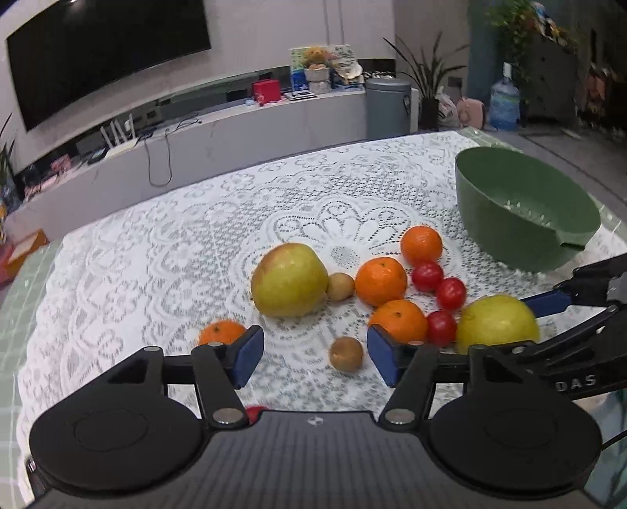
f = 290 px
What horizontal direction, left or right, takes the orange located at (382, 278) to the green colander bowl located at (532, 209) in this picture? Right
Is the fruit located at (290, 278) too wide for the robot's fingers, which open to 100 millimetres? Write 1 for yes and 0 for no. 0
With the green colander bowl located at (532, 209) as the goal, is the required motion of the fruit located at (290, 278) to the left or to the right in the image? Right
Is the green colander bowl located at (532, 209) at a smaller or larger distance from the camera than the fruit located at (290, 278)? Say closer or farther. Farther
